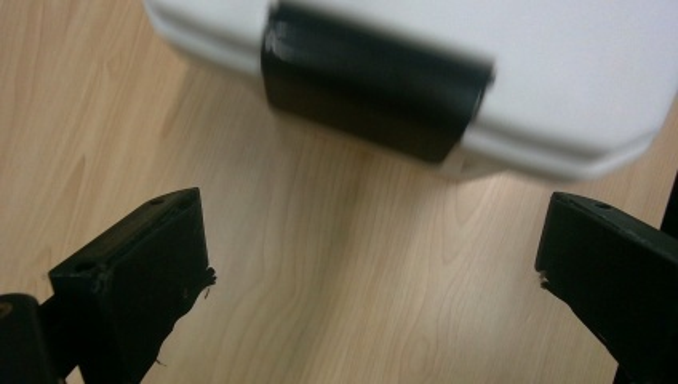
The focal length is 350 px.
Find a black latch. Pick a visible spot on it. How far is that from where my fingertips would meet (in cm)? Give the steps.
Where the fingertips would meet: pixel (368, 215), depth ~ 11.4 cm
Black latch: pixel (371, 84), depth ~ 10.2 cm
Forward = object depth - fingertip depth = 10.2 - 11.4 = -1.2 cm
Right of the fingertips ~ 0.0 cm
Down from the fingertips ~ -3.9 cm
Straight-line distance = sqrt(forward**2 + right**2 + down**2) = sqrt((-1.2)**2 + 0.0**2 + (-3.9)**2) = 4.1 cm
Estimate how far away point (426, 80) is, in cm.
10.0
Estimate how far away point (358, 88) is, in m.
0.103
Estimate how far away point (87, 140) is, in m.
0.264
